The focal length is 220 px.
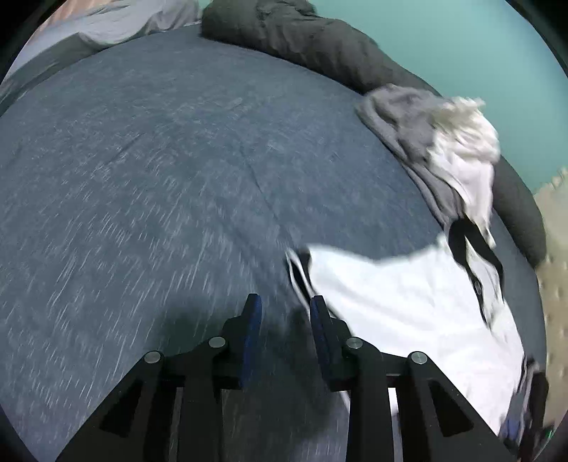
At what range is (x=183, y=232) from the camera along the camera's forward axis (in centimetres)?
13.2

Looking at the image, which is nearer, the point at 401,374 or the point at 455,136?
the point at 401,374

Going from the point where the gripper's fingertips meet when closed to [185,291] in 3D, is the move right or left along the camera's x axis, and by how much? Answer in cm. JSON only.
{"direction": "left", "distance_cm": 5.8}

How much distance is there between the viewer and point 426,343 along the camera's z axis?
0.517ft

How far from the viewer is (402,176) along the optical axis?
282mm

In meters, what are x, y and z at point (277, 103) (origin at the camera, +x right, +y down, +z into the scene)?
(-0.011, -0.193, 0.261)

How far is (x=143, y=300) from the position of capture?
0.340 feet

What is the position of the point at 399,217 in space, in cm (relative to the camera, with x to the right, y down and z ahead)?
(13.5, -2.7, 22.9)

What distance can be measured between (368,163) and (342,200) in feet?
0.328

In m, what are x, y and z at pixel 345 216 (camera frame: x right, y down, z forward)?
(0.056, -0.021, 0.195)

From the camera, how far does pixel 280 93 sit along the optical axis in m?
0.281

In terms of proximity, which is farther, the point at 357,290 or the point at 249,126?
the point at 249,126

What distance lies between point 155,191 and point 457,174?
1.365ft

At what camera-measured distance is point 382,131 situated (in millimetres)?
310

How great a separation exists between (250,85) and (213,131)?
150 mm

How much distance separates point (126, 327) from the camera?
0.309ft

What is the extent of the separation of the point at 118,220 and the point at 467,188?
1.556ft

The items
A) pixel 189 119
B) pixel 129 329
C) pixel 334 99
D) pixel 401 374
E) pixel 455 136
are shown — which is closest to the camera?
pixel 401 374

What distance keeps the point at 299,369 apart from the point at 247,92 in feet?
1.075

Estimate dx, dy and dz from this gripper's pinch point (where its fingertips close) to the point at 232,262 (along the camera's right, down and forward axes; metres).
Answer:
(-0.034, -0.021, 0.005)

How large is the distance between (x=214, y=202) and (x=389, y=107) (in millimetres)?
351

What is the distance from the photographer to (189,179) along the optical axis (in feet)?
0.506

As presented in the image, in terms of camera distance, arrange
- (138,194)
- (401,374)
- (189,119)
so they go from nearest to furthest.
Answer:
(401,374)
(138,194)
(189,119)

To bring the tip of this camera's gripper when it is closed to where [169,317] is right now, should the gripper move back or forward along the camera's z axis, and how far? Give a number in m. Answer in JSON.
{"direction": "back", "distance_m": 0.026}

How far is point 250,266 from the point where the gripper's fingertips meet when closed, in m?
0.029

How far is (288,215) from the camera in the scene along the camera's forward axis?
0.172 metres
